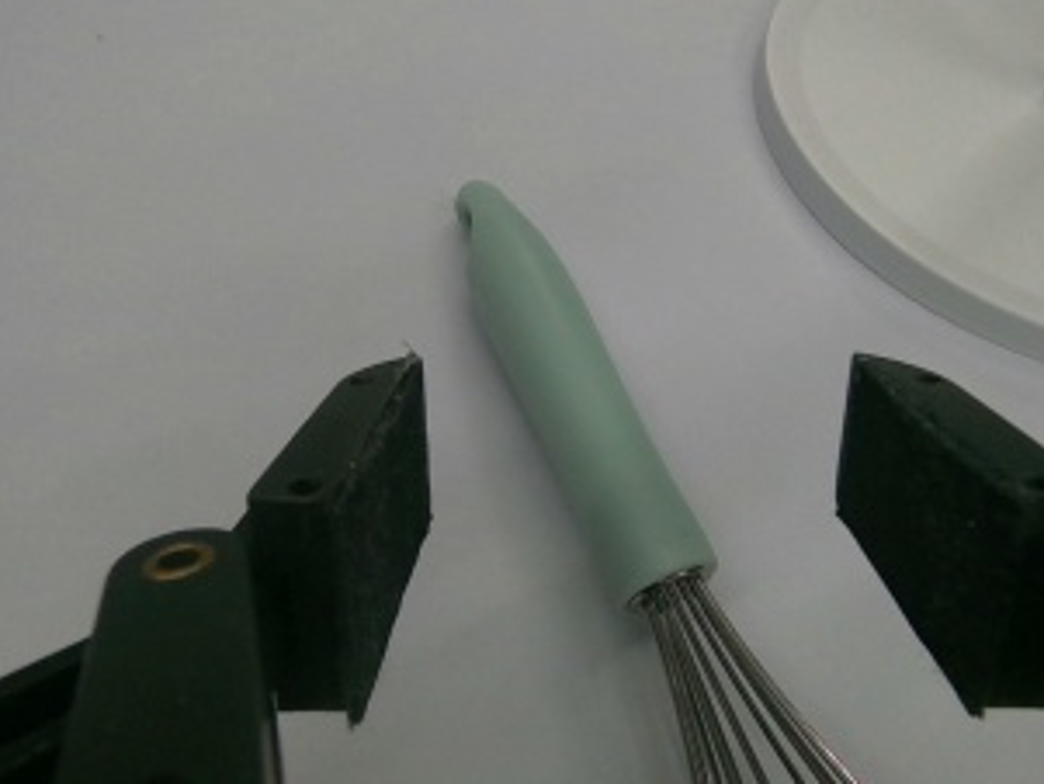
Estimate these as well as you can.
Query: Dragging the whisk to the right in the image: toward the centre or away from the centre?
Result: away from the centre
Query: After a vertical flip of this frame, where would the whisk appear: right or left?
Result: right
